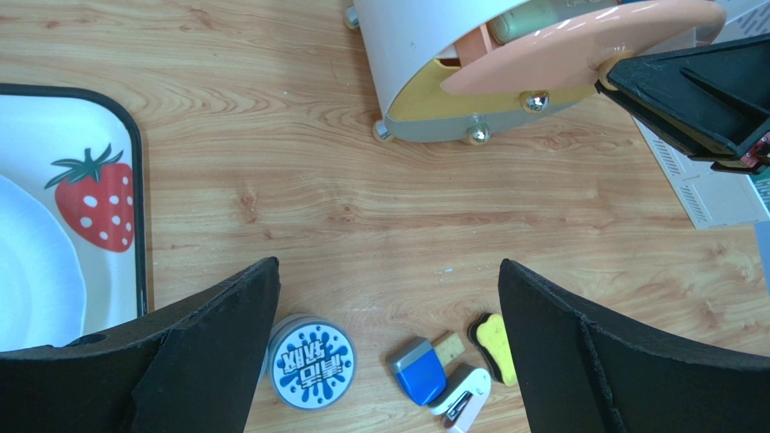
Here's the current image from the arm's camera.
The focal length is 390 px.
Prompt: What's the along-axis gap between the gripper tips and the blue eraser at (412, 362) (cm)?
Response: 4.9 cm

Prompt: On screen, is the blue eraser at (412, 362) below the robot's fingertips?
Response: yes

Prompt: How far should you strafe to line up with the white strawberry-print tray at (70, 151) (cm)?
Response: 25.1 cm left

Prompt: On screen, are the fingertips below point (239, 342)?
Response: no

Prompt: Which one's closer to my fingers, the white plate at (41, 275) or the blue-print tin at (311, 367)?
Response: the blue-print tin

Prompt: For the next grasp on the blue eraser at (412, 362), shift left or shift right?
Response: right

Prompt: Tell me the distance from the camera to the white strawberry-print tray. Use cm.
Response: 30.2 cm

